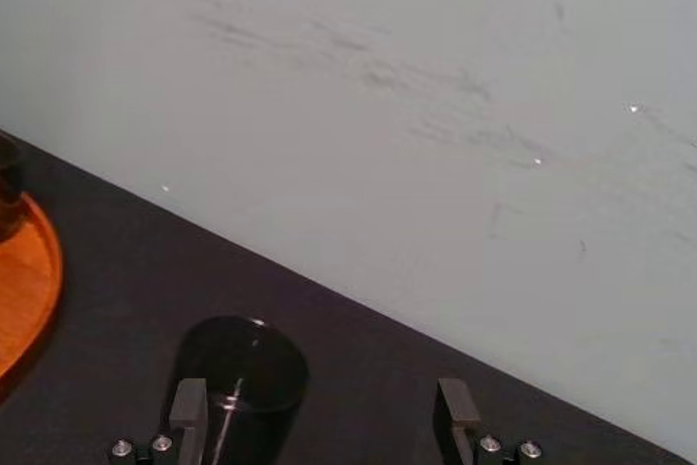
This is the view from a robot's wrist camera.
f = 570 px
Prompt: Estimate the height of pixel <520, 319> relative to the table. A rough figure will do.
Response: about 4 cm

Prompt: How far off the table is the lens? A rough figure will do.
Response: about 25 cm

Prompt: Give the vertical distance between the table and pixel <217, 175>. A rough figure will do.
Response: about 5 cm

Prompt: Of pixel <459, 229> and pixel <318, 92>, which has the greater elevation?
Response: pixel <318, 92>

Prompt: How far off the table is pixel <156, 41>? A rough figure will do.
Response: about 13 cm

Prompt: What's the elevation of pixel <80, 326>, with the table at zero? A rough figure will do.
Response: about 0 cm

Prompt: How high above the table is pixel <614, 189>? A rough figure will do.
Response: about 16 cm

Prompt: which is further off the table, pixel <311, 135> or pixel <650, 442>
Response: pixel <311, 135>

